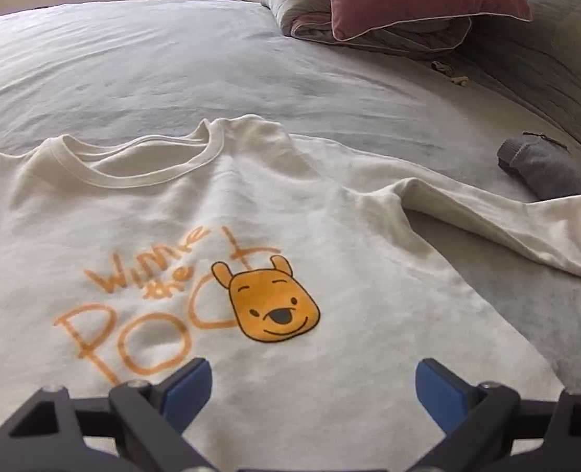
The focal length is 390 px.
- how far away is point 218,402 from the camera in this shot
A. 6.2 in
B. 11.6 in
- A.
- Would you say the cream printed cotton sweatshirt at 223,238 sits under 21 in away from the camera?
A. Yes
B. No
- A.
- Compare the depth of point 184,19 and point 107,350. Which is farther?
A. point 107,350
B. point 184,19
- B.
